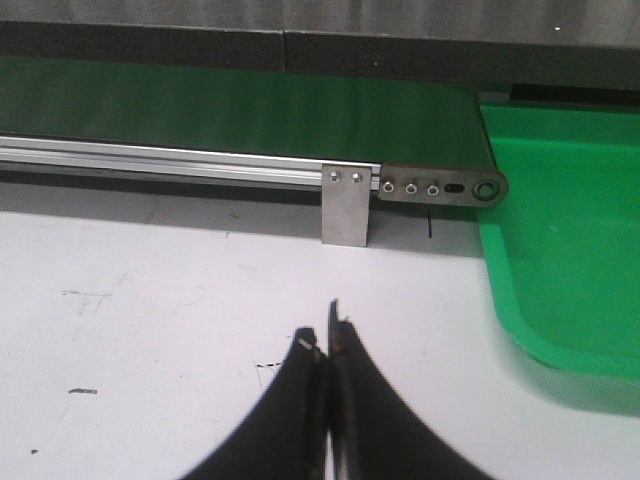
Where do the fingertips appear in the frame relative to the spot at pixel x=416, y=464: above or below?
Above
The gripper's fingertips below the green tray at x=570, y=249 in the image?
Yes
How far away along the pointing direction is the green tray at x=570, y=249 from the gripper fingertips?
23.7 cm
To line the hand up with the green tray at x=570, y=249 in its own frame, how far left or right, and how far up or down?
Right: 18.0 cm, down: 7.0 cm
